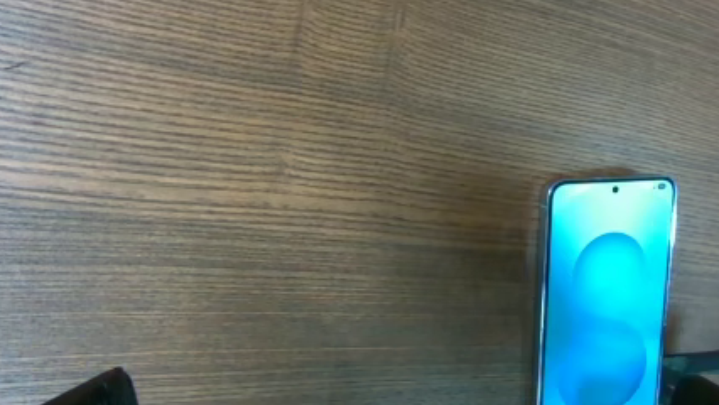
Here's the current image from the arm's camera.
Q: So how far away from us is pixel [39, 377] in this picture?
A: 19.3 cm
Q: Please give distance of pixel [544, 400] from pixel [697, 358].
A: 8.8 cm
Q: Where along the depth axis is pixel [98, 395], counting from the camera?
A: 8.7 cm
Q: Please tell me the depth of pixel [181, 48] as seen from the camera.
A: 19.1 cm
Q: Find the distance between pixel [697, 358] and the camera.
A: 26.6 cm
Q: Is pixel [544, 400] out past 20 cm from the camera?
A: Yes
